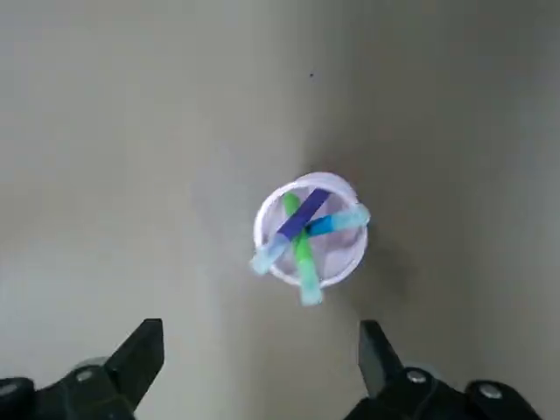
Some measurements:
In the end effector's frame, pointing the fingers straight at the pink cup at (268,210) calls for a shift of 0.005 metres to the left and 0.038 metres up.
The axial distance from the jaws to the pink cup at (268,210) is 0.129 metres.
